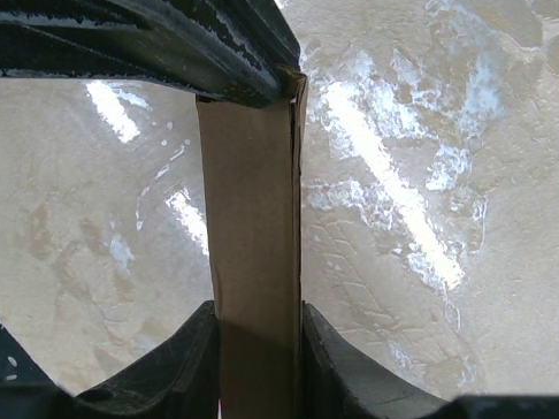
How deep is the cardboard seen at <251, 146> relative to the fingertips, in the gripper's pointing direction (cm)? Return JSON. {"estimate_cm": 0.9}
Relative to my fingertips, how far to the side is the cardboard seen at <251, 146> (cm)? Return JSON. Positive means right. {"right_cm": -0.2}
